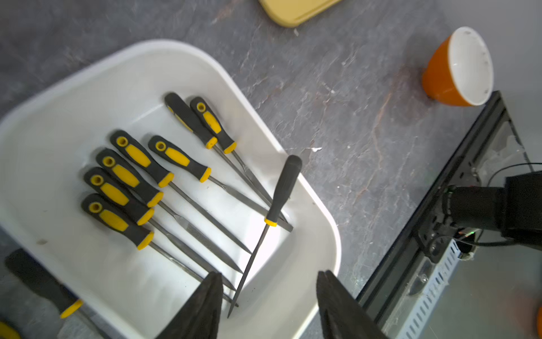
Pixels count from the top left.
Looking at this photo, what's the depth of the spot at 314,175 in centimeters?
Approximately 25.5 cm.
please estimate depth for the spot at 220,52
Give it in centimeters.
Approximately 22.2 cm.
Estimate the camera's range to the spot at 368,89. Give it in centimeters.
Approximately 29.9 cm.
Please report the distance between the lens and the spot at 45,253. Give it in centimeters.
Approximately 11.1 cm.
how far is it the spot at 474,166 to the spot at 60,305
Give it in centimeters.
Approximately 62.0 cm.
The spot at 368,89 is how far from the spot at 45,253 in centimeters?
Approximately 38.4 cm.
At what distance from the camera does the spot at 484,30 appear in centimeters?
Approximately 39.7 cm.
